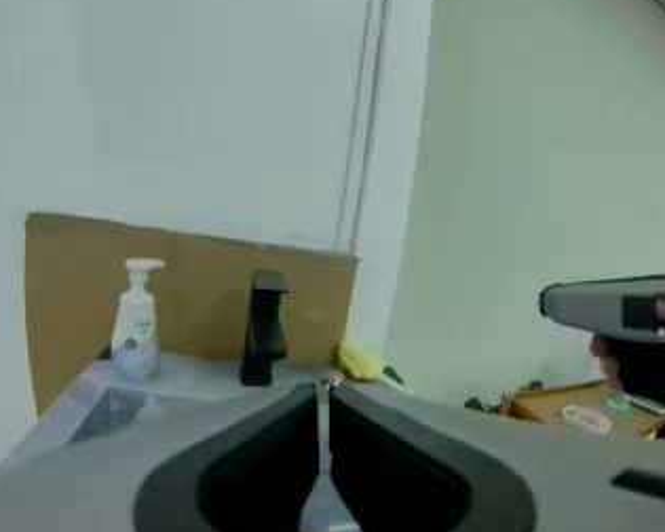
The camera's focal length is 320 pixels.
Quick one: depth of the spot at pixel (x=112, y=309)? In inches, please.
19.3 inches
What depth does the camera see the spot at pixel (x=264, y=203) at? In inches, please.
21.6 inches
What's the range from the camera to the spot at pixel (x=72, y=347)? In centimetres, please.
48.6 centimetres
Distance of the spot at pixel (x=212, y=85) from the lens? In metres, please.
0.493 metres
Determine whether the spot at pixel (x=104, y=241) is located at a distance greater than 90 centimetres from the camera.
no
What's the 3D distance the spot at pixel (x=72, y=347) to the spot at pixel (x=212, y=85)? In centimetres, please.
54.5 centimetres
